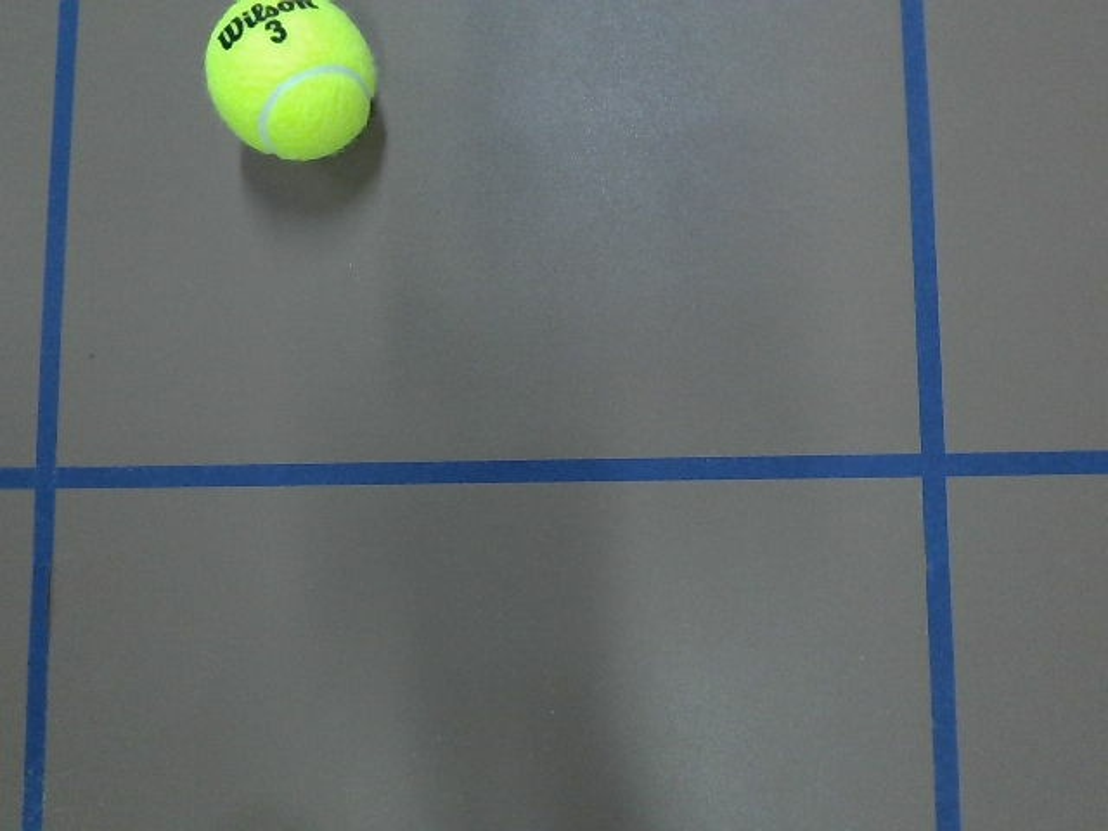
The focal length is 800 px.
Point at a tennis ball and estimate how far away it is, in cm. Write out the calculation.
Pixel: (289, 70)
Opposite edges: (206, 80), (376, 80)
Size in the image = 376 - 206 = 170 px
True size ~ 6.8 cm
Distance from the camera = focal length * true size / size in the image = 800 * 6.8 / 170 = 32.0 cm
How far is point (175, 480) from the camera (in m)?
0.371
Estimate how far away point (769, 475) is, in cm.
35.1
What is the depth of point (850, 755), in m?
0.340
